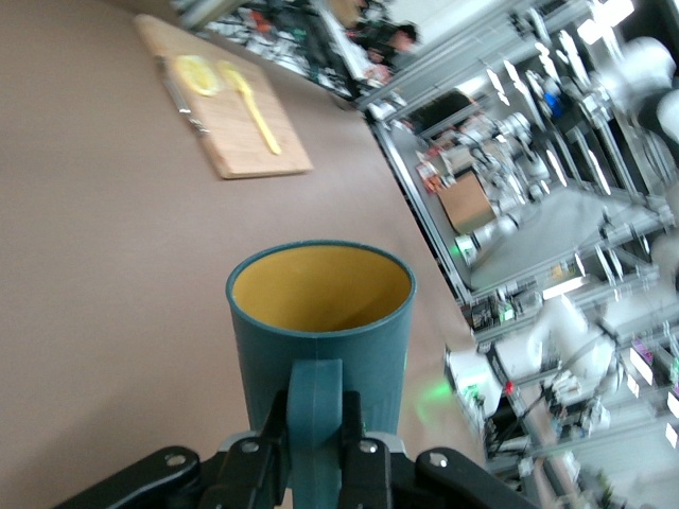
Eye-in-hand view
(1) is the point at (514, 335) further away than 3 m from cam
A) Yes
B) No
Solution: B)
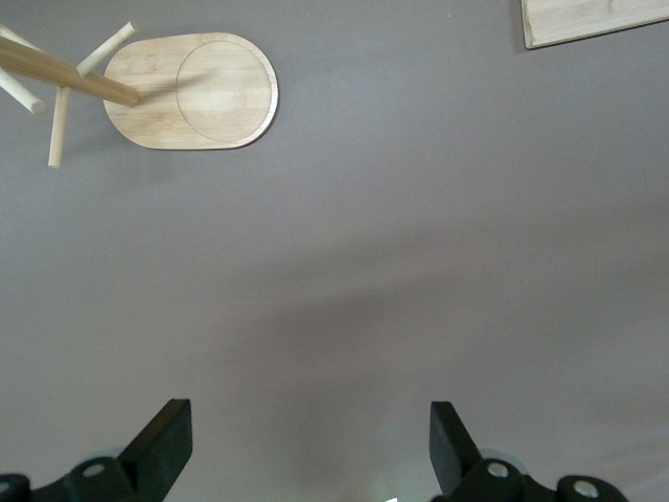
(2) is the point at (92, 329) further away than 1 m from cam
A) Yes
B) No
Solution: B)
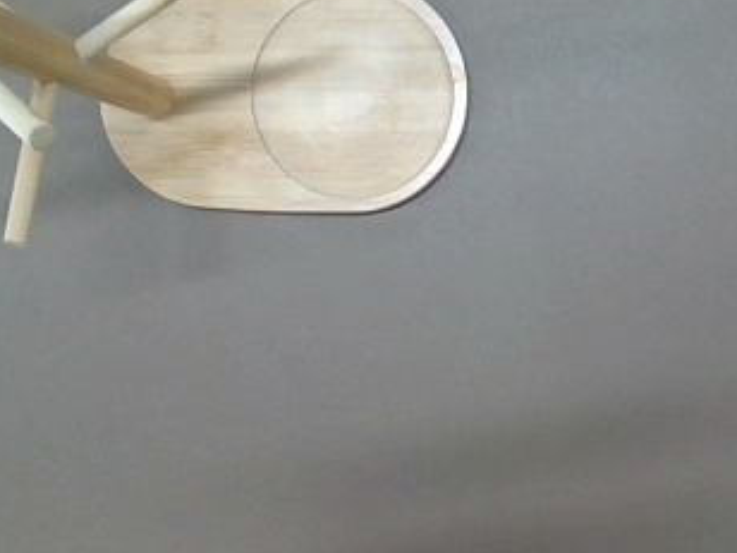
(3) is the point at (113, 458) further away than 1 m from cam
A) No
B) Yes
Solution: A)
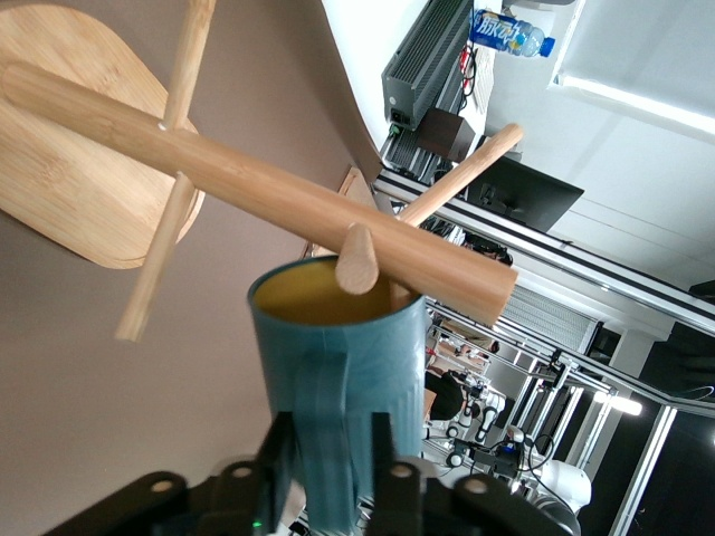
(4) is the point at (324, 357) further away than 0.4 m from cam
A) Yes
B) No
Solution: B)
